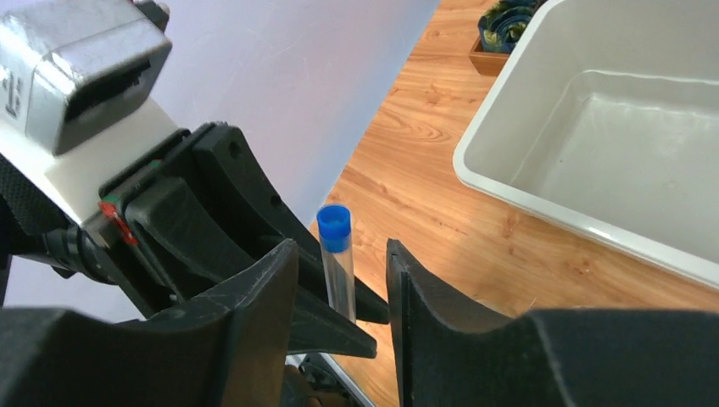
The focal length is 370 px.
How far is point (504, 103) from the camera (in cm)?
36.2
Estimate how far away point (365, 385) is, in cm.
48.7
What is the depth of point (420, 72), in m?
0.641
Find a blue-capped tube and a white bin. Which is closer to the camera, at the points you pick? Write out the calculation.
Blue-capped tube: pixel (333, 215), depth ≈ 13.8 cm
White bin: pixel (588, 146), depth ≈ 42.1 cm
Depths: 13.8 < 42.1
Closer: blue-capped tube
